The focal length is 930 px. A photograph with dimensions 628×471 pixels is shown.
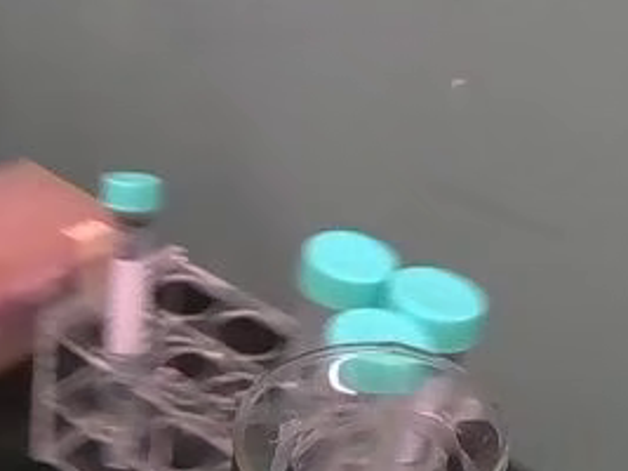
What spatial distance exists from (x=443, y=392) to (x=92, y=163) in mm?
858

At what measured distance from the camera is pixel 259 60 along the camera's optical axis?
794 mm

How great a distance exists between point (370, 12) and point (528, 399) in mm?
335

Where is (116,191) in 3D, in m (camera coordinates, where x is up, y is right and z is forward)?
(0.017, -0.075, 0.351)

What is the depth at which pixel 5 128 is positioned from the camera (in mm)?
1033

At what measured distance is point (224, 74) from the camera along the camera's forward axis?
32.36 inches

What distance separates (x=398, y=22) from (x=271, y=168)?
0.194 m

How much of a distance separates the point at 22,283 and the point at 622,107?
0.418 metres

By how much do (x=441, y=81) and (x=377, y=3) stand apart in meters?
0.079

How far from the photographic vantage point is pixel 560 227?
694 millimetres

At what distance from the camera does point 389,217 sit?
77.9 cm

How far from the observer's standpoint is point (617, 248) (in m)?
0.675

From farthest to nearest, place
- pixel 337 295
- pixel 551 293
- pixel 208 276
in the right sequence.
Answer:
pixel 551 293 → pixel 208 276 → pixel 337 295

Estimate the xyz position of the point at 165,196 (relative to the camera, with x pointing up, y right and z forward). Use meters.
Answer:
(0.040, -0.147, 0.923)

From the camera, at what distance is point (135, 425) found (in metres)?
0.378

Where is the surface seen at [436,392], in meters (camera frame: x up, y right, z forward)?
(-0.025, 0.020, 0.155)

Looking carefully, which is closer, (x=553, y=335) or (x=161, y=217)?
(x=553, y=335)

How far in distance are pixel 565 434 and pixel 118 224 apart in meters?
0.514

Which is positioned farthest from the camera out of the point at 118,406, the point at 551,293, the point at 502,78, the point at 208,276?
the point at 551,293

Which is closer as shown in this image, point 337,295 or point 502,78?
point 337,295

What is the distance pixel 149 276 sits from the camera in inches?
14.48

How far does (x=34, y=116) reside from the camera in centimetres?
99.8

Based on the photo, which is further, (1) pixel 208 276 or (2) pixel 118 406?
(1) pixel 208 276
